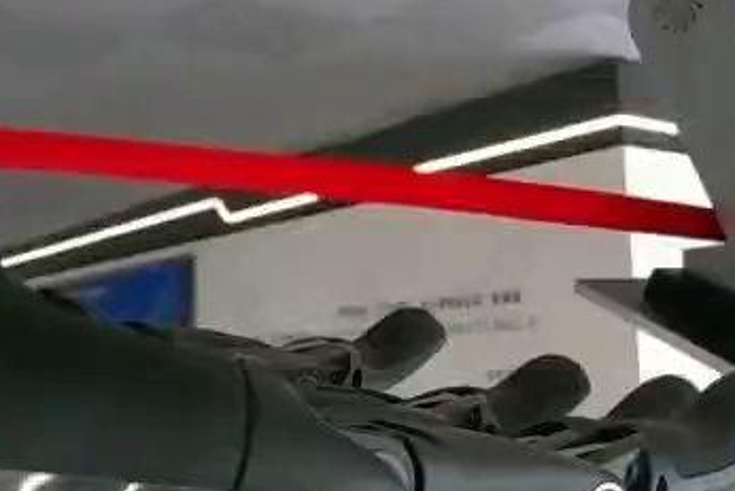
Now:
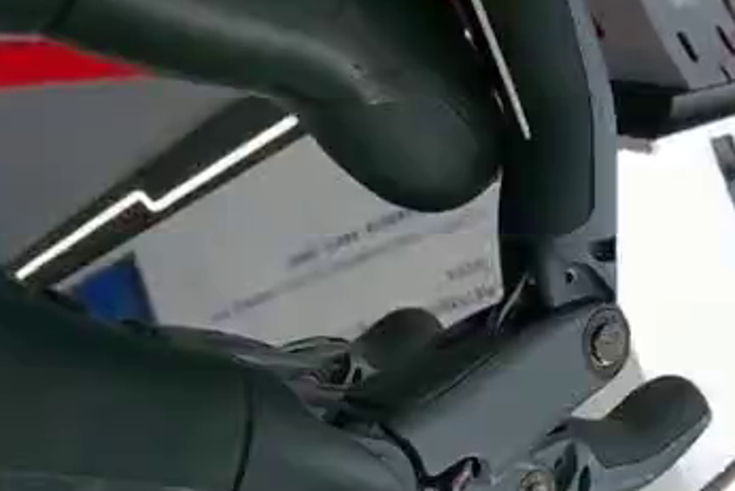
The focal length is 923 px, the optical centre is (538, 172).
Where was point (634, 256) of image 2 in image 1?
hidden
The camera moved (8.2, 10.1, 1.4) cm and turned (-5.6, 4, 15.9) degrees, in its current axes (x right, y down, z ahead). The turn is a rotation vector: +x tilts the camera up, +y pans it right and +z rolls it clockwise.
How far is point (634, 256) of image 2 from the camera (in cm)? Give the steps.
Match in image 1: hidden, so can't triangulate
Estimated depth ≈ 338.1 cm
